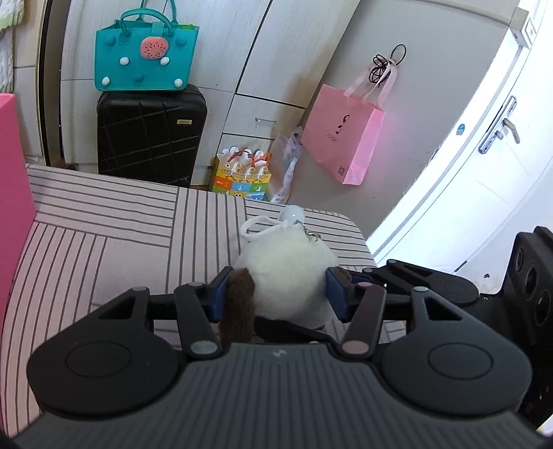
(1) which is nearer, the point at (260, 132) or the point at (239, 17)
Solution: point at (239, 17)
(2) which is nearer, the point at (178, 316) or the point at (340, 92)
Solution: point at (178, 316)
(3) which is nearer, the point at (208, 175) or the point at (372, 18)
Solution: point at (372, 18)
(4) How far is the point at (189, 131) from where the picture was taken in millimeters?
Solution: 745
(5) Distance from the point at (372, 18) to the point at (208, 175) in millimeters?
Solution: 1006
